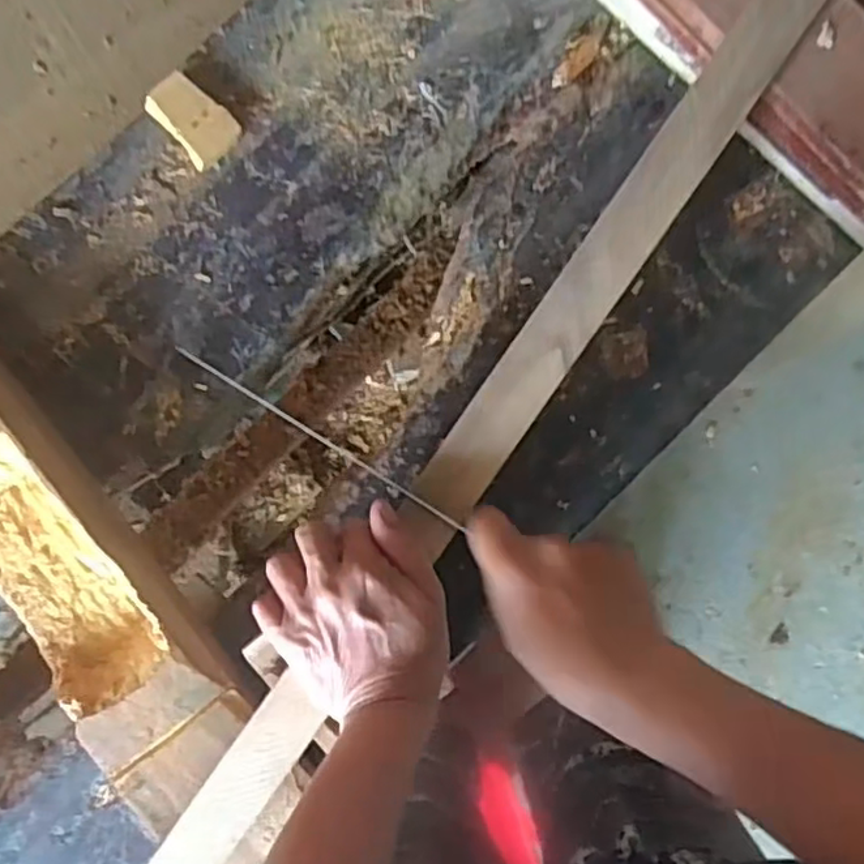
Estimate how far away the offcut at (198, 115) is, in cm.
50.9
